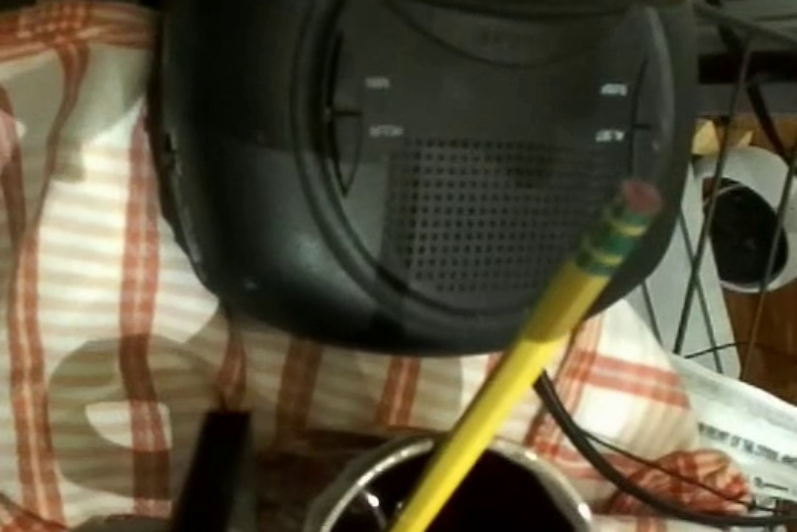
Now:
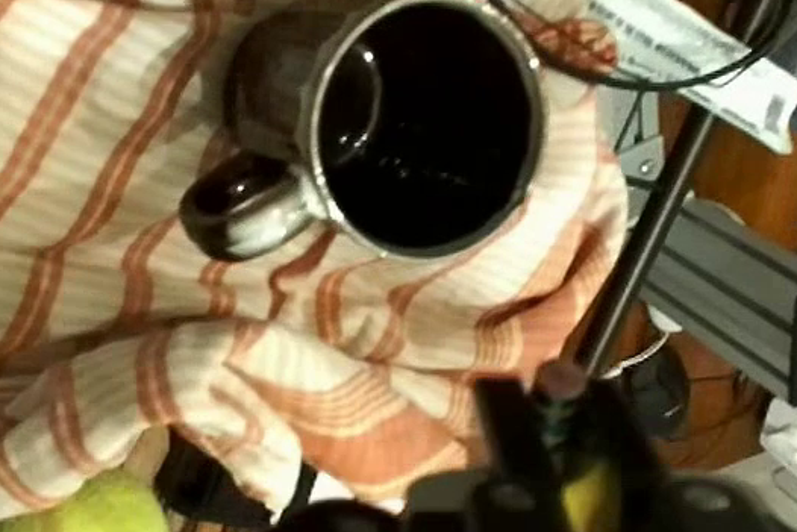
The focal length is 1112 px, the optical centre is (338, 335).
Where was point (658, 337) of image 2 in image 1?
out of view
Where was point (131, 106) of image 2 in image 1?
out of view
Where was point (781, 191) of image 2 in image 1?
out of view
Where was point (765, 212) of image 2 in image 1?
out of view
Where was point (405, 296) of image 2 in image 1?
out of view
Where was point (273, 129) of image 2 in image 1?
out of view
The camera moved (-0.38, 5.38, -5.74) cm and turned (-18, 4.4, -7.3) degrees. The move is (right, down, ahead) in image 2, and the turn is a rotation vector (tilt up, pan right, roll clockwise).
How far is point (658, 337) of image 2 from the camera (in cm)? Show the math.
Match in image 1: out of view, so can't triangulate
Estimated depth ≈ 101.3 cm
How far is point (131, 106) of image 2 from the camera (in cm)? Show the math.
Match in image 1: out of view, so can't triangulate
Estimated depth ≈ 34.2 cm
